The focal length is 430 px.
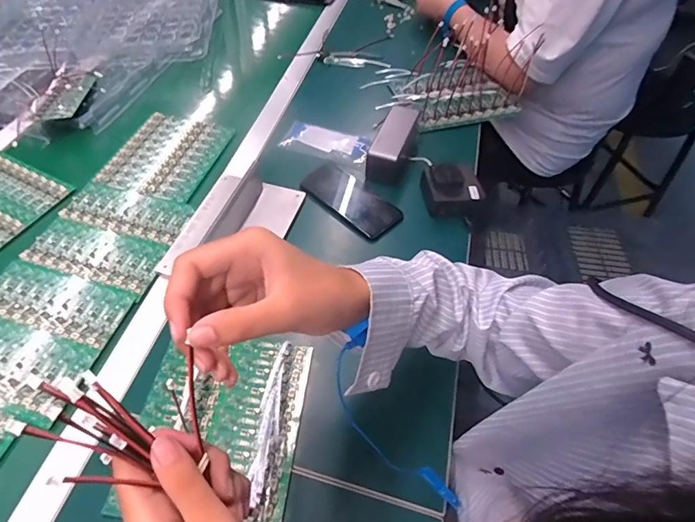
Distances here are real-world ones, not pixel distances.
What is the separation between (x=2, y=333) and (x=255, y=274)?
444mm

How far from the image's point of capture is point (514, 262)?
100.4 centimetres

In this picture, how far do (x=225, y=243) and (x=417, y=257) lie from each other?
203mm

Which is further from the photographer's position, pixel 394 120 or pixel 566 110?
pixel 566 110

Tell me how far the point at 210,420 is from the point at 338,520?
0.522 ft

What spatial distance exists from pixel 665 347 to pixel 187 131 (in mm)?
706

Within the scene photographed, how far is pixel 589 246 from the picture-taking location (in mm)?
1035

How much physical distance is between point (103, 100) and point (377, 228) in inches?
21.64

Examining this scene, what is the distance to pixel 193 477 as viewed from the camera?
0.683 ft

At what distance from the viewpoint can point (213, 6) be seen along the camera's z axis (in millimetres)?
922

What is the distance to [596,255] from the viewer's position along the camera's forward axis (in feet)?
3.31

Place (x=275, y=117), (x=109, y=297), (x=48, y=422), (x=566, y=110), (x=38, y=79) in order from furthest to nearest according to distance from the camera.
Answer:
1. (x=566, y=110)
2. (x=38, y=79)
3. (x=275, y=117)
4. (x=109, y=297)
5. (x=48, y=422)

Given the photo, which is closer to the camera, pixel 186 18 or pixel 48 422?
pixel 48 422

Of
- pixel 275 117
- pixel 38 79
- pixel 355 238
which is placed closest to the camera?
pixel 355 238

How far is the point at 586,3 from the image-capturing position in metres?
0.73

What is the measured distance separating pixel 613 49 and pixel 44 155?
1067 mm

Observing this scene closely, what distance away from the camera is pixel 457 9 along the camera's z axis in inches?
34.01

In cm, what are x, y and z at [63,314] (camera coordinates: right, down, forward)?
(-35.5, 6.6, 49.8)

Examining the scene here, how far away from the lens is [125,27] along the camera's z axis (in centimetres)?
88.0

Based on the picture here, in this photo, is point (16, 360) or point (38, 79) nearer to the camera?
point (16, 360)

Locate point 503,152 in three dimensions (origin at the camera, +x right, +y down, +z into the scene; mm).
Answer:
(345, -245, 1008)

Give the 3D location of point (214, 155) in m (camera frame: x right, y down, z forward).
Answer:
(-0.223, -0.174, 0.687)

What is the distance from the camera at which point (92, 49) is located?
2.718 ft
